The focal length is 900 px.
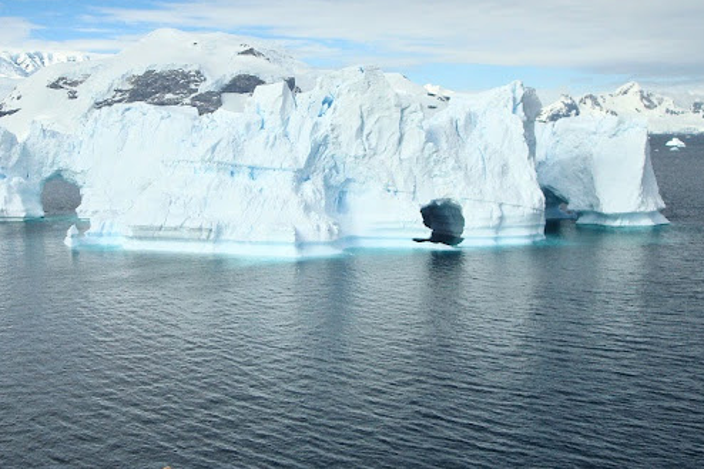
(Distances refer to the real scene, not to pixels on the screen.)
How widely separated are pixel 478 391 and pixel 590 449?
479cm

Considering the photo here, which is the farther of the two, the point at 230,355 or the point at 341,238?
the point at 341,238

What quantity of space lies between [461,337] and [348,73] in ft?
80.4

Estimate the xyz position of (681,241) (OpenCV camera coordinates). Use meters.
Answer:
(18.02, 0.39, 49.13)

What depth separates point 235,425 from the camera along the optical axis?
2270 cm

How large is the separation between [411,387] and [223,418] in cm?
556

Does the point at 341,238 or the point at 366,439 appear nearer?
the point at 366,439

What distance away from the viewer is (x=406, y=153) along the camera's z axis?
1928 inches

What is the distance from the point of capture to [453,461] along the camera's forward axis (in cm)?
2032

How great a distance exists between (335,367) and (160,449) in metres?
7.70

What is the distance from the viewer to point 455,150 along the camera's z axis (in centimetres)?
4997

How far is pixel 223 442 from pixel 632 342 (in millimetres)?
14526

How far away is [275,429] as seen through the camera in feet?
73.4

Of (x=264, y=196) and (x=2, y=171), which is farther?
(x=2, y=171)

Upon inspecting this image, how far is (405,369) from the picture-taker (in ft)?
89.5

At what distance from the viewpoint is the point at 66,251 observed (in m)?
50.2

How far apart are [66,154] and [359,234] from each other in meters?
26.3

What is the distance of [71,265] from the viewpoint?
4569cm

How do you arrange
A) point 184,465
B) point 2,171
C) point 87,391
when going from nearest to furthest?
point 184,465, point 87,391, point 2,171

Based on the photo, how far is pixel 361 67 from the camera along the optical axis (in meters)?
50.9

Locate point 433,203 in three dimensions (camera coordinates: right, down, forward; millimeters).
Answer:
(4595, -1756, 50494)

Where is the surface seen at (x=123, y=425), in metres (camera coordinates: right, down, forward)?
(-5.85, 4.88, 22.89)

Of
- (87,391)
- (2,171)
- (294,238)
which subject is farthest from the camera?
(2,171)
